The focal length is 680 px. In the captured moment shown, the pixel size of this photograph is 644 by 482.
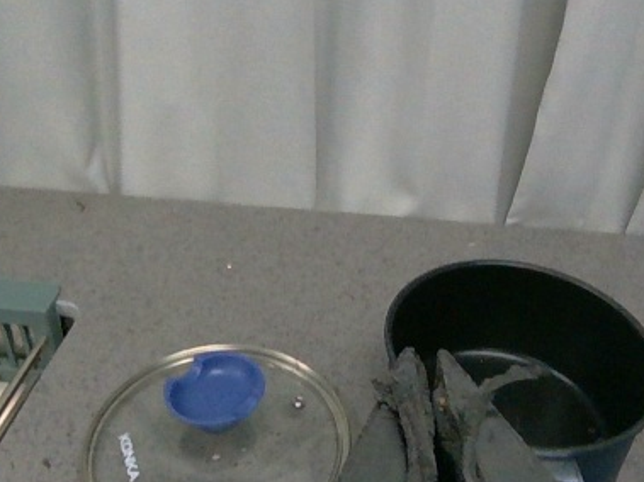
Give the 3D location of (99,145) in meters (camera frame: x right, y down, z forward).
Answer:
(-0.229, -0.099, 0.710)

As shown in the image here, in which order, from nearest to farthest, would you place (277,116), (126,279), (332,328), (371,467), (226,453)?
(371,467) < (226,453) < (332,328) < (126,279) < (277,116)

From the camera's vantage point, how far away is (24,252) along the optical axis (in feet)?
2.082

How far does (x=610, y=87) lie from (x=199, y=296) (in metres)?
0.412

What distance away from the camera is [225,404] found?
1.369 feet

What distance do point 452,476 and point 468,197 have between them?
62.2cm

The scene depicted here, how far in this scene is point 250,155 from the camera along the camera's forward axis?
2.227 ft

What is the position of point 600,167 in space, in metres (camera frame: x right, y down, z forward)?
(0.275, -0.073, 0.656)

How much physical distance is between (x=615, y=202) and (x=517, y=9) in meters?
0.236

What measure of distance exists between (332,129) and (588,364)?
33.4 centimetres

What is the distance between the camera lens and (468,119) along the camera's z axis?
0.629 meters

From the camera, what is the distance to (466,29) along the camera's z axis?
58.1cm

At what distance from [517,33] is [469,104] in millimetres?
75

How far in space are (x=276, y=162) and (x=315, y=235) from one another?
0.084 m

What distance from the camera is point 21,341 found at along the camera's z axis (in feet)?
1.933

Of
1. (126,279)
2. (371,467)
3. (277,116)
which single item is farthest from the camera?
(277,116)

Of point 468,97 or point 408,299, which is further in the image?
point 468,97

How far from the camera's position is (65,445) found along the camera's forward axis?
0.450m

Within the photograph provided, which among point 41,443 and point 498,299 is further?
point 498,299

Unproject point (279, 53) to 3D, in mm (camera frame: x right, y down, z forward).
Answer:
(-38, -170, 616)

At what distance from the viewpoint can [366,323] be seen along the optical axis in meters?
0.559

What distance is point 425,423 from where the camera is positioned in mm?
80

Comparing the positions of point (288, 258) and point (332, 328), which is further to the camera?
point (288, 258)
